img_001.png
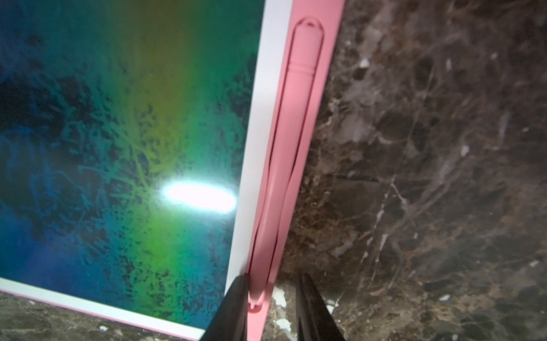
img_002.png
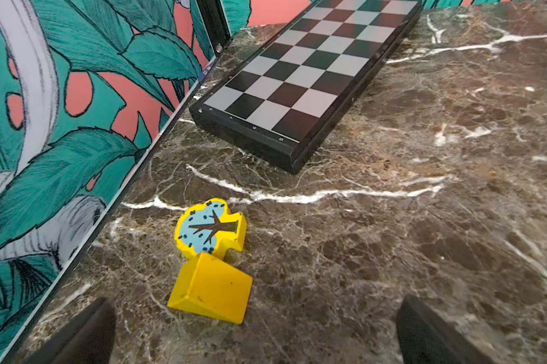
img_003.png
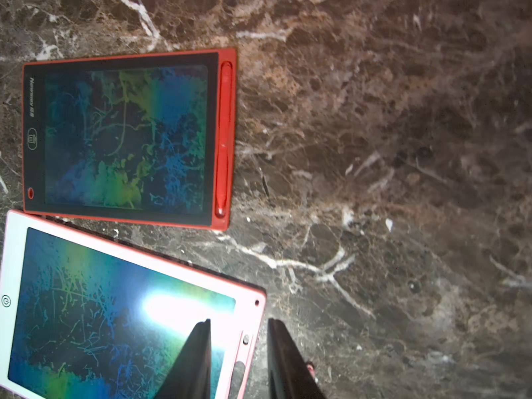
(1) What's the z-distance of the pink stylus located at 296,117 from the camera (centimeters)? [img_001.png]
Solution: about 7.1 cm
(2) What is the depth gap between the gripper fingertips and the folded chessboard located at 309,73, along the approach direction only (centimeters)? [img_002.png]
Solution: about 24.4 cm
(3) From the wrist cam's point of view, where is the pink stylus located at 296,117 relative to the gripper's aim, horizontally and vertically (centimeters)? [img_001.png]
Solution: 0.9 cm right / 7.3 cm up
